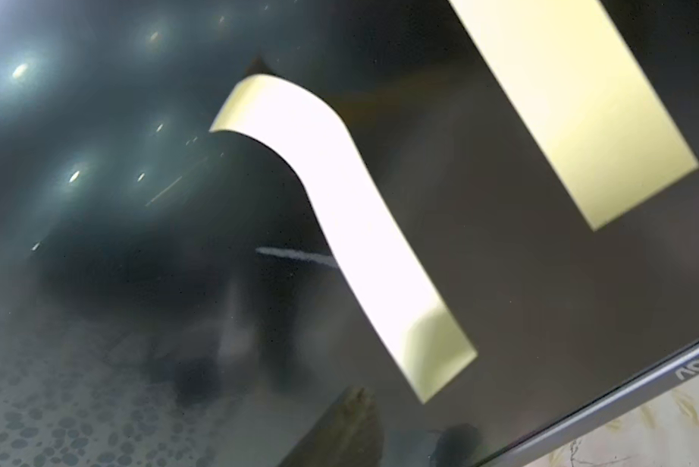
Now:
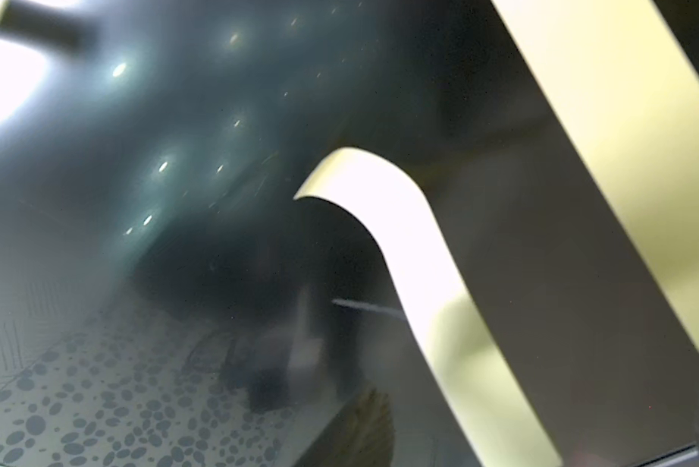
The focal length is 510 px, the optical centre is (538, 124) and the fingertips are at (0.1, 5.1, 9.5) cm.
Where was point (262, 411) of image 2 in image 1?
[191, 412]
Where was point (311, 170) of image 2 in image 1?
[224, 100]
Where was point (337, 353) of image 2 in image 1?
[273, 341]
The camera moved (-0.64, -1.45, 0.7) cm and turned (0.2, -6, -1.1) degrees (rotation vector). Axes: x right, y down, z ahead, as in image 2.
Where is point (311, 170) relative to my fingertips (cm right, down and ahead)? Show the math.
Same point in image 1: (224, 100)
Lens distortion: small
Without the rotation = (224, 100) rotated by (-0.2, 6, 1.1) degrees = (294, 98)
Parallax in y = 98 - 170 = -72 px
Pixels from centre = 98 - 124 = -26 px
Depth = (focal length * move down - pixels from centre * move ahead) / parallax = (510 * (-1.45) - (-26) * 0.7) / (-72) = (-739.5 - (-18.2)) / (-72) = -721.3 / (-72) = 10.0 cm
Right of the camera = (x - centre x) * depth / focal length = (311 - 538) * 10.0 / 510 = -4.5 cm
Down from the camera = (y - centre y) * depth / focal length = (170 - 124) * 10.0 / 510 = 0.9 cm
Offset = (right, down, depth) - fingertips = (-4.5, 0.9, 10.0) - (0.1, 5.1, 9.5) = (-4.6, -4.2, 0.5) cm
Would closing now pinch that exact spot? no
